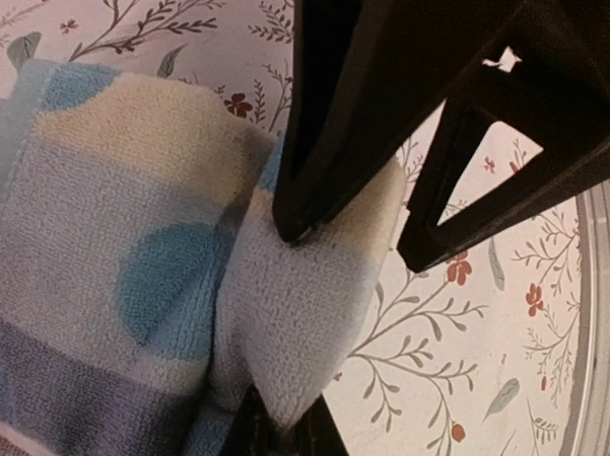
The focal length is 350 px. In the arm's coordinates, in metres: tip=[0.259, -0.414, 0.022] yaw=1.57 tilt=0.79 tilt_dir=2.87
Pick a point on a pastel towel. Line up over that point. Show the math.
Pastel towel: pixel (133, 286)
Where the gripper would land: (283, 397)
Offset right in the image ≈ -0.044 m
Offset up in the image ≈ 0.032 m
Image right, in the arm's axes = (cos(yaw), sin(yaw)) = (cos(1.57), sin(1.57)) = (0.001, 1.000)
Image up, in the arm's axes = (-sin(yaw), cos(yaw)) = (-1.000, 0.001)
Move = offset right × image right + offset up × image up = -0.044 × (0.001, 1.000) + 0.032 × (-1.000, 0.001) = (-0.032, -0.044) m
Target = tip + move = (0.259, -0.414) + (-0.032, -0.044) = (0.227, -0.458) m
Length of the move = √((-0.032)² + (-0.044)²) = 0.054 m
Lined up to begin with (within 0.02 m)? 0.054 ≥ 0.02, so no
